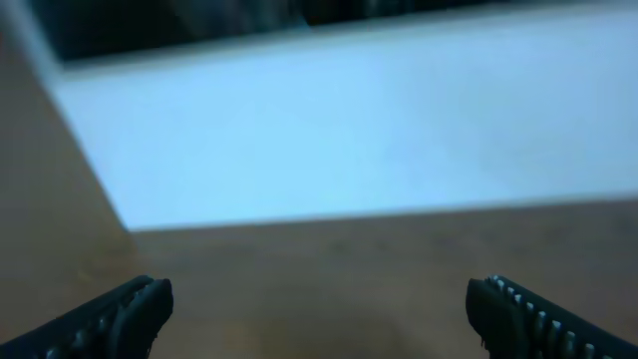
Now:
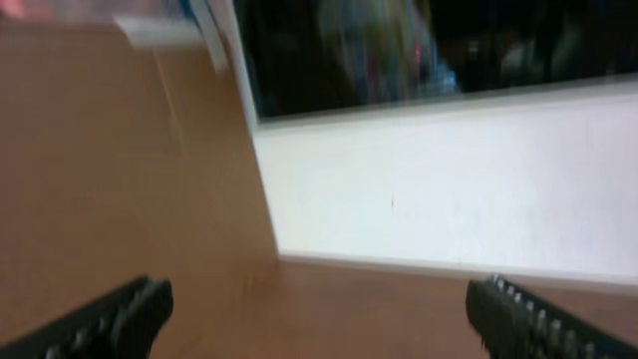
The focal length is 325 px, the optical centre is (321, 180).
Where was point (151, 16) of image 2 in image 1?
out of view
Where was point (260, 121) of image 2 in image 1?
[64, 61]
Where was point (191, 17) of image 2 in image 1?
out of view
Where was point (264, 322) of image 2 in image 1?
hidden
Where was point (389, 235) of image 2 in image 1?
[252, 193]
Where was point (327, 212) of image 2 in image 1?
[178, 175]
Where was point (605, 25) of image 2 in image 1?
out of view
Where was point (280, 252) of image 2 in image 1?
[130, 228]
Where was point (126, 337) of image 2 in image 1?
on the gripper
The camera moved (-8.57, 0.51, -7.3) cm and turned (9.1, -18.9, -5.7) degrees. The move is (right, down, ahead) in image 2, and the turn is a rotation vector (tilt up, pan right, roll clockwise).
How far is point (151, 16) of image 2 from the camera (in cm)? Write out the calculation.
In image 1: out of view, so can't triangulate
Depth ≈ 60.6 cm
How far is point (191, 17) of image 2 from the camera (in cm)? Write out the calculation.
In image 1: out of view, so can't triangulate
Depth ≈ 69.0 cm
